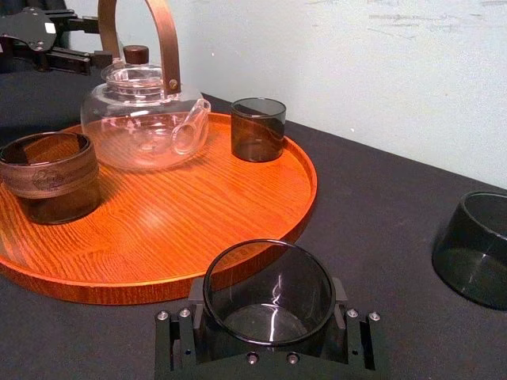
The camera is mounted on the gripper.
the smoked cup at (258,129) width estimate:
64 mm
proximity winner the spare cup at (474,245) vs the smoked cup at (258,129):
the spare cup
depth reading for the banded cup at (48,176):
237 mm
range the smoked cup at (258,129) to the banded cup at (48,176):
211 mm
